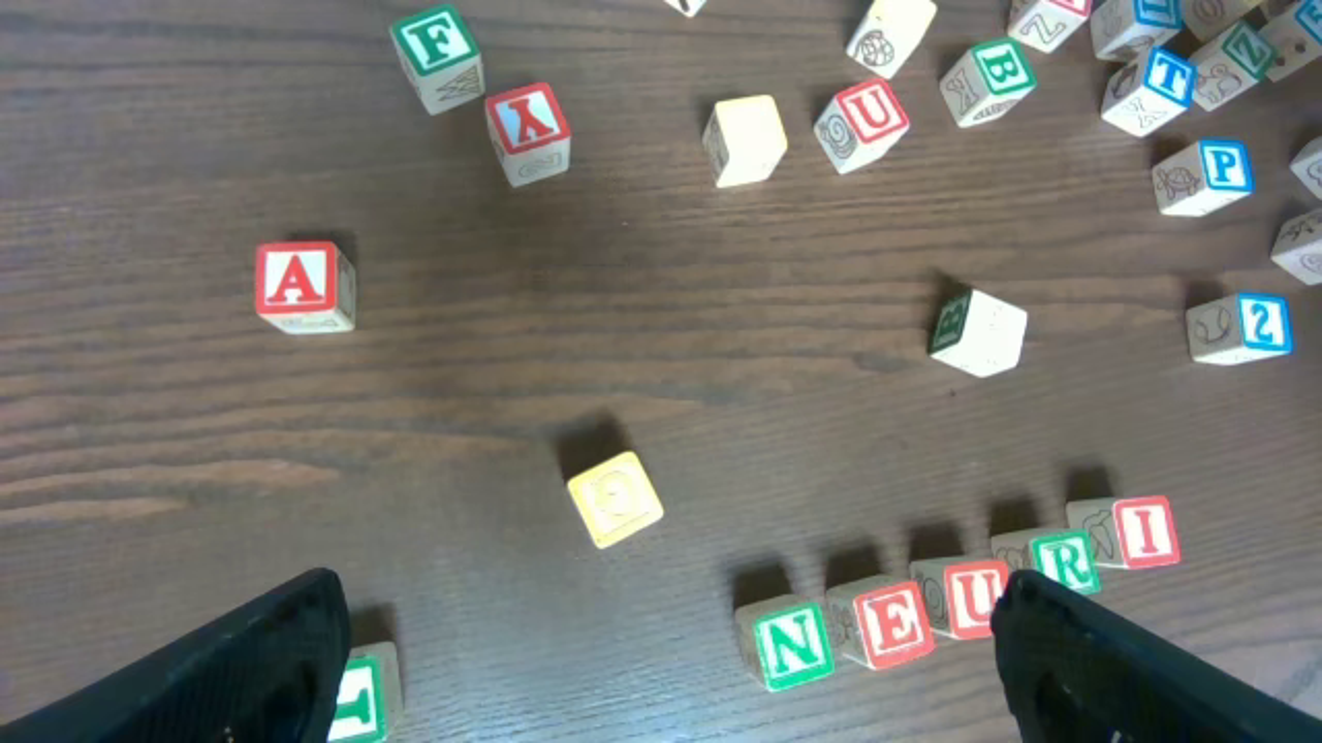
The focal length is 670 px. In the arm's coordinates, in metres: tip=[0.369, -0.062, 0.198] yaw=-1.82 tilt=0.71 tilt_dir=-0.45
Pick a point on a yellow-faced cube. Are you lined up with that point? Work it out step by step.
Yellow-faced cube: pixel (616, 502)
Spot straight below the gripper: (577, 559)
Error right in the picture ≈ 0.013 m
Error up in the picture ≈ 0.024 m
Picture right, in the arm's axes = (cos(yaw), sin(yaw)) = (cos(-1.82), sin(-1.82)) = (-0.247, -0.969)
Picture up, in the arm's axes = (-sin(yaw), cos(yaw)) = (0.969, -0.247)
Move = error right × picture right + error up × picture up = 0.013 × (-0.247, -0.969) + 0.024 × (0.969, -0.247) = (0.020, -0.019) m
Goal = tip + move = (0.369, -0.062) + (0.020, -0.019) = (0.389, -0.081) m
Length of the move = √(0.020² + (-0.019)²) = 0.028 m
Lined up (within 0.02 m)? 0.028 ≥ 0.02, so no
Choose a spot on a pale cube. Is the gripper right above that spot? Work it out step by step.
Pale cube: pixel (984, 322)
Spot straight below the gripper: (577, 559)
Error right in the picture ≈ 0.182 m
Error up in the picture ≈ 0.110 m
Picture right, in the arm's axes = (cos(yaw), sin(yaw)) = (cos(-1.82), sin(-1.82)) = (-0.247, -0.969)
Picture up, in the arm's axes = (-sin(yaw), cos(yaw)) = (0.969, -0.247)
Move = error right × picture right + error up × picture up = 0.182 × (-0.247, -0.969) + 0.110 × (0.969, -0.247) = (0.062, -0.204) m
Goal = tip + move = (0.369, -0.062) + (0.062, -0.204) = (0.431, -0.266) m
Length of the move = √(0.062² + (-0.204)²) = 0.213 m
Lined up (within 0.02 m)? 0.213 ≥ 0.02, so no
